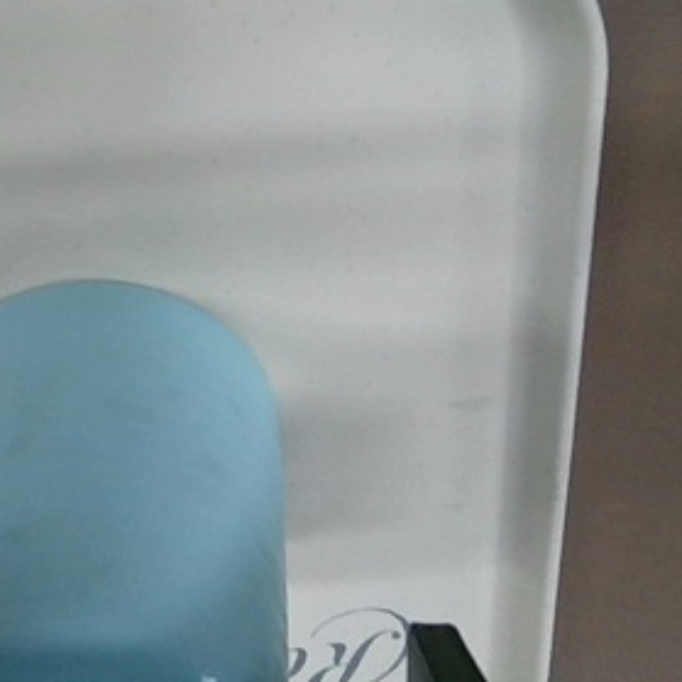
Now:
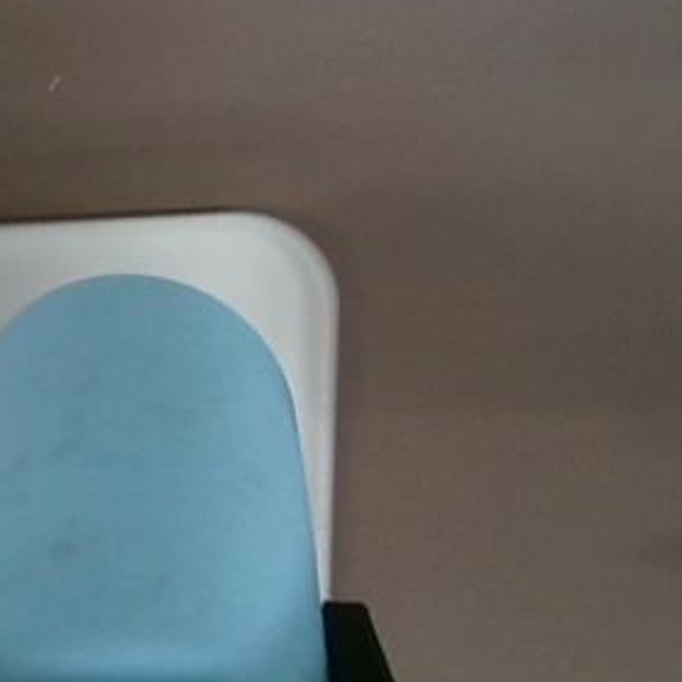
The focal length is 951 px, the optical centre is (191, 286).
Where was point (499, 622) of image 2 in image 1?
out of view
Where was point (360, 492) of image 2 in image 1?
[608, 427]
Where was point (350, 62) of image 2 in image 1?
out of view
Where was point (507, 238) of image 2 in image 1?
out of view
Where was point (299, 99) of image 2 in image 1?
out of view
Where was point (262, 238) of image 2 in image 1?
out of view
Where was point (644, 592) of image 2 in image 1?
out of view
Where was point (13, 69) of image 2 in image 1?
out of view
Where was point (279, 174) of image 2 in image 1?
out of view
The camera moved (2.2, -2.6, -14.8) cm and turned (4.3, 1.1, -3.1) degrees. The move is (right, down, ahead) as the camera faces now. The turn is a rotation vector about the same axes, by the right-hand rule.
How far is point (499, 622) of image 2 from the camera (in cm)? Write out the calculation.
Match in image 1: out of view, so can't triangulate
Depth by eye ≈ 37.8 cm
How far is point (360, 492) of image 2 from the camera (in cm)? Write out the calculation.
Match in image 1: (608, 427)
Lens distortion: small
Without the rotation = (608, 427) rotated by (-4.3, -1.1, 3.1) degrees = (582, 522)
Shift in x = 582 - 360 = 222 px
Pixels from centre = 582 - 191 = 391 px
Depth = (focal length * move right - pixels from centre * move ahead) / shift = (951 * 2.2 - 391 * (-14.8)) / 222 = (2092.2 - (-5786.8)) / 222 = 7879 / 222 = 35.5 cm
